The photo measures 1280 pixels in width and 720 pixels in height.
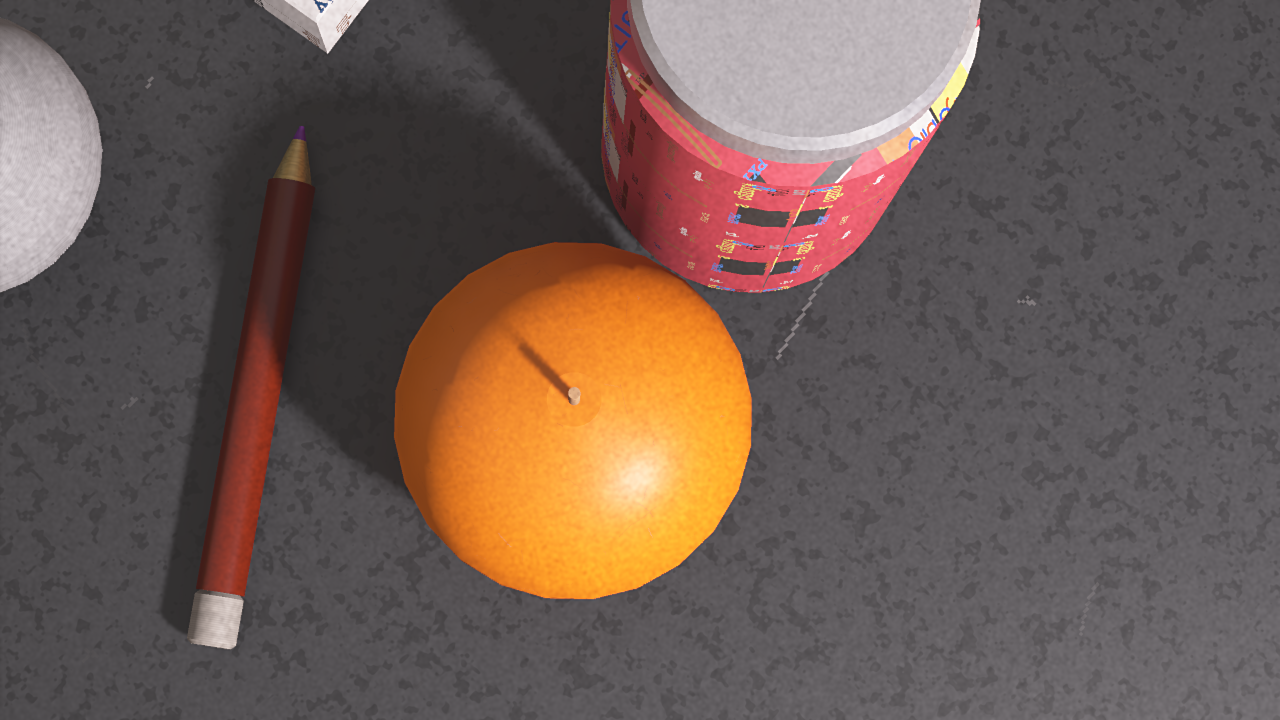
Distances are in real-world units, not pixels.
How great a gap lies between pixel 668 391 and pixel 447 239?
3.88 inches

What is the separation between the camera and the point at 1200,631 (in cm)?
58.1

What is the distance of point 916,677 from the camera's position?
0.577 metres

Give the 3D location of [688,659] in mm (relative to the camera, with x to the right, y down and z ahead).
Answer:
(12, 72, 576)

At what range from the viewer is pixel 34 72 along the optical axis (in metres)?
0.537

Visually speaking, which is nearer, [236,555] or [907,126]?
[907,126]

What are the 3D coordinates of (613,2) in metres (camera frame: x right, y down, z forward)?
(-0.005, -0.070, 0.469)

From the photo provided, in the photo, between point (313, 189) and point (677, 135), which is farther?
point (313, 189)

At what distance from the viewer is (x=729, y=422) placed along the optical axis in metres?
0.526

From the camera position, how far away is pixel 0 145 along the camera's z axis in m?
0.526

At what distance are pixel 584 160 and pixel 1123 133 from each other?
0.439 feet

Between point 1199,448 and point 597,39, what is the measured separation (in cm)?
17.8

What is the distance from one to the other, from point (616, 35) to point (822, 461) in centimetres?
15.3

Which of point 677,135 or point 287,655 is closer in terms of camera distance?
point 677,135

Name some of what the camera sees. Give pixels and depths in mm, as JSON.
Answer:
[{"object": "marker", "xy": [253, 401], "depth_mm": 570}]

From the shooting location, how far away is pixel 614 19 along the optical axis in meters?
0.468

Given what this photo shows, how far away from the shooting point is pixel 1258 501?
0.586m

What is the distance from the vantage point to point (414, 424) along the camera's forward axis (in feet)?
1.721
